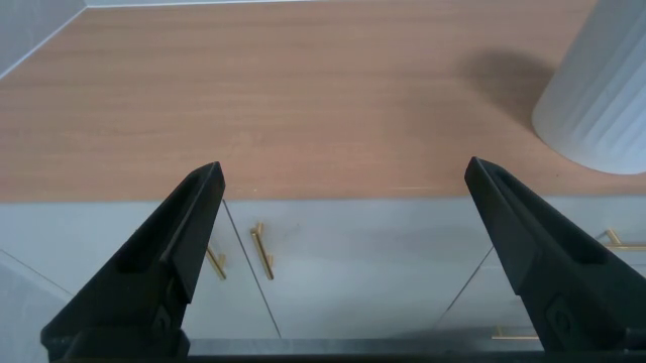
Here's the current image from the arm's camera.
(1) What's the depth to the spot at (243, 278)? Roughly is fine.
Solution: 638 millimeters
(2) Tell me whether the spot at (243, 147) is closer to the camera than the spot at (233, 26).
Solution: yes
(3) farther from camera: the spot at (335, 269) than the spot at (128, 176)?
Solution: yes
(4) Is the spot at (427, 336) nearer the camera than the spot at (343, 98) is?
Solution: no
(5) Next, the distance between the spot at (243, 278) and the spot at (343, 98). Roughly is fine.
Solution: 388 millimeters
